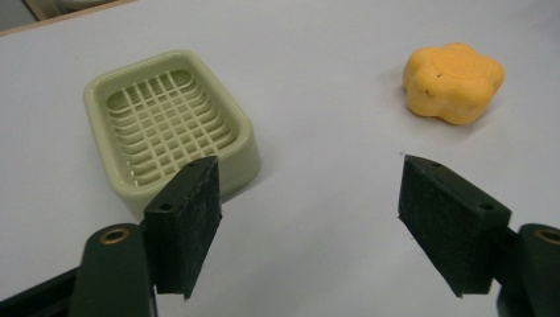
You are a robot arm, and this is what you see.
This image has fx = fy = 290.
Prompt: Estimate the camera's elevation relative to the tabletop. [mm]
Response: Around 156 mm.

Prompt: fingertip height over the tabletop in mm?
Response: Around 60 mm.

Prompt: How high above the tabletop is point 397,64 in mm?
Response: Around 0 mm.

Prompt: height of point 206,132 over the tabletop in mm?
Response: Around 16 mm.

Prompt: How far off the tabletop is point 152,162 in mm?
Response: Around 16 mm.

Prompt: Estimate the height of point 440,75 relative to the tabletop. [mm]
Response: Around 33 mm.

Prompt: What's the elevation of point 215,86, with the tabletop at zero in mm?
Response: Around 31 mm.

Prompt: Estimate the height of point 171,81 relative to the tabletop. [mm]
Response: Around 16 mm.

